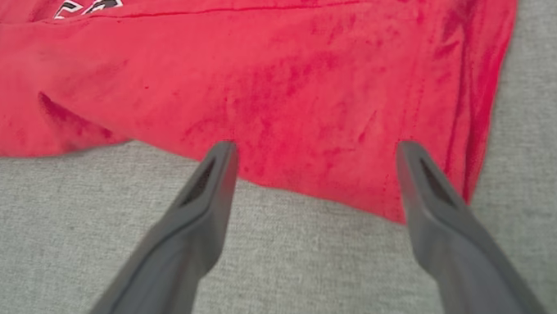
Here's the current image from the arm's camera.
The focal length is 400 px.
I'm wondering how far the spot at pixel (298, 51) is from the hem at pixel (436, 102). 2.4 inches
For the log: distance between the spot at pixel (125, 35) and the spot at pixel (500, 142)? 7.6 inches
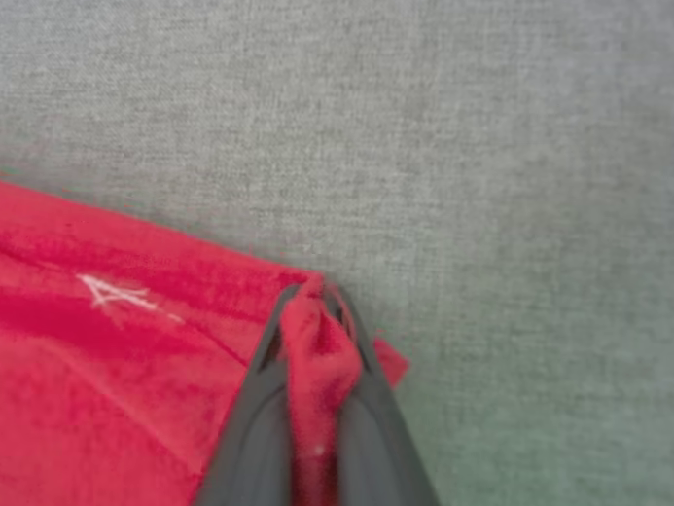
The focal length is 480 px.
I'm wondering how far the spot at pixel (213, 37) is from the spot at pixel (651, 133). 4.2 inches
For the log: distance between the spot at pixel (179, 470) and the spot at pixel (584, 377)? 3.5 inches
